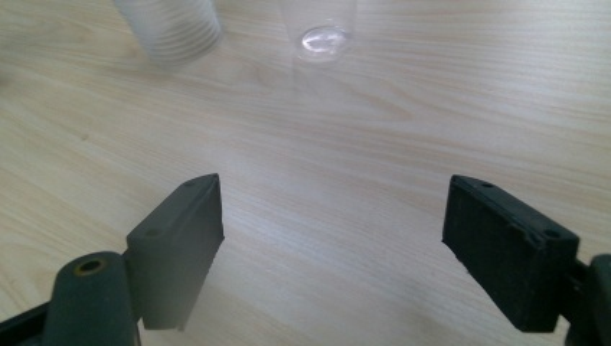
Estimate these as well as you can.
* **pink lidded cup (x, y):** no pink lidded cup in this image
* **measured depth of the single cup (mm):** 224
